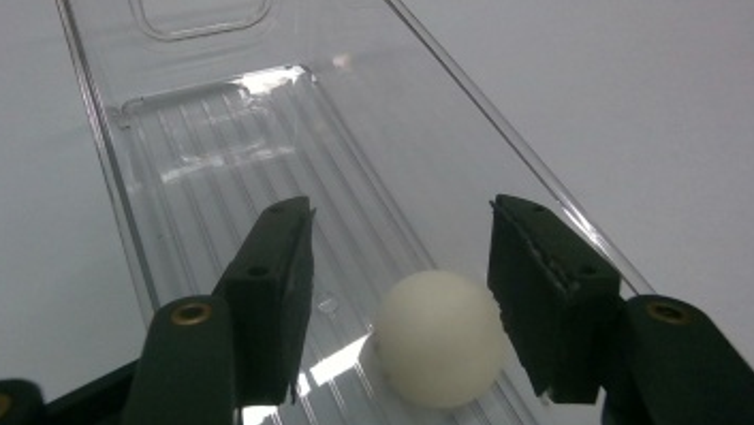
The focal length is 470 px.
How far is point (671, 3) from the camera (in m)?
0.33
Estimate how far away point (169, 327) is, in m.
0.07
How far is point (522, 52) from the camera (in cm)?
27.4
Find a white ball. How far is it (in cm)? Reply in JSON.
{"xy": [441, 340], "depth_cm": 11.2}
